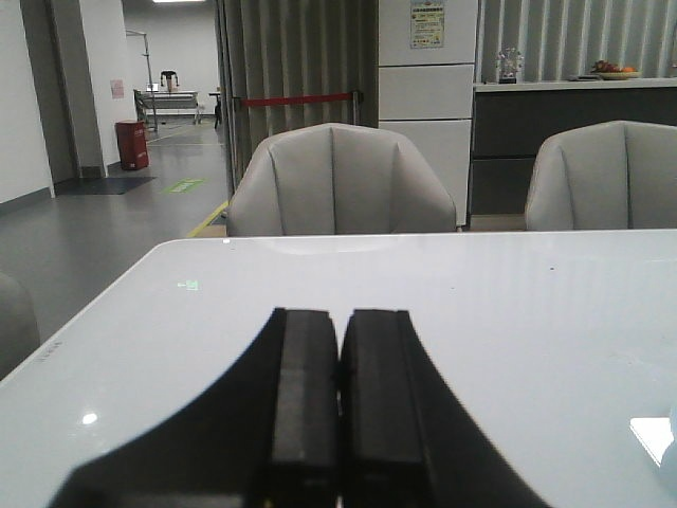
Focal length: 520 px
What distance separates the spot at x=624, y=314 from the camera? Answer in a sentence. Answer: Measured from the camera, the spot at x=624, y=314 is 59.7 centimetres away.
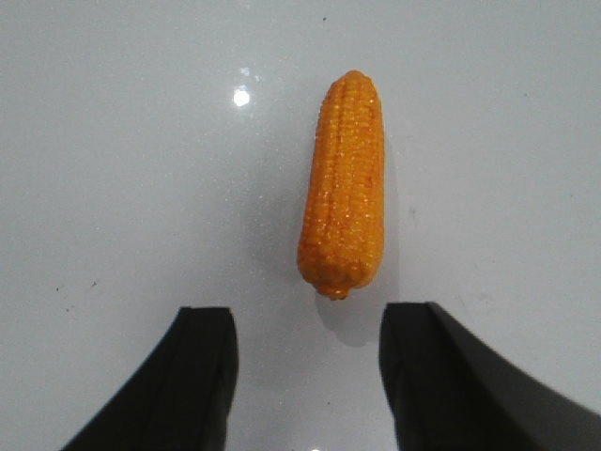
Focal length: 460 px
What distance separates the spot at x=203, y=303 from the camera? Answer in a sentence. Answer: Measured from the camera, the spot at x=203, y=303 is 27.8 centimetres away.
